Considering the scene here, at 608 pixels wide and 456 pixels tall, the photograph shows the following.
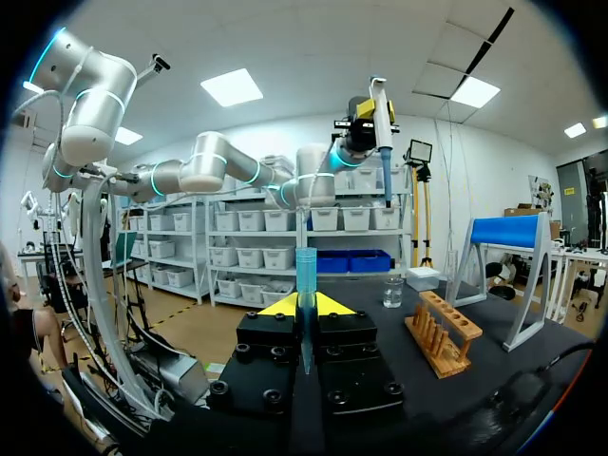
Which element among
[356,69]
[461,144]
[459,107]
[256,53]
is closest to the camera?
[256,53]

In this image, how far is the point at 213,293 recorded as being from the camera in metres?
2.252

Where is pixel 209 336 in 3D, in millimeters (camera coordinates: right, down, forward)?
(-919, 1068, 1478)

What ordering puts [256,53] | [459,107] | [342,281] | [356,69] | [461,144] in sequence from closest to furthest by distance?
[342,281], [256,53], [356,69], [459,107], [461,144]

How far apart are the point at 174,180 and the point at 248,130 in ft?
8.725

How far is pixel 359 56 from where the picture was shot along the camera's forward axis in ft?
4.760

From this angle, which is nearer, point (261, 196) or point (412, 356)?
point (412, 356)

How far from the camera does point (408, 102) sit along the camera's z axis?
2114mm

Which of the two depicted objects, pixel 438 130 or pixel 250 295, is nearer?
pixel 250 295

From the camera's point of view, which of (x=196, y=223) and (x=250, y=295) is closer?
(x=250, y=295)

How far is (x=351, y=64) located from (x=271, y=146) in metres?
1.610

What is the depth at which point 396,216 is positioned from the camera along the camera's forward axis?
188.2 centimetres

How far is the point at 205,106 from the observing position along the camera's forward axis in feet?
7.279

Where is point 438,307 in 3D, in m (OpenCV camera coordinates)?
(0.268, 0.176, 0.322)

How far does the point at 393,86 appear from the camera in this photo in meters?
1.862

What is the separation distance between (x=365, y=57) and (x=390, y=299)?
6.985ft

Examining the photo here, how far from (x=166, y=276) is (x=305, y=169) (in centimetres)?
306.3

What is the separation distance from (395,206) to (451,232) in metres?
1.265

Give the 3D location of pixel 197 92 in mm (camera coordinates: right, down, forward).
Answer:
(-1404, -1633, 1853)

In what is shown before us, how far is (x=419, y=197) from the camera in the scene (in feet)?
7.796

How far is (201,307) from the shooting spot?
2122 mm

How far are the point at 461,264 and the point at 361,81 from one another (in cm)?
225.7

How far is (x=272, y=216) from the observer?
84.76 inches
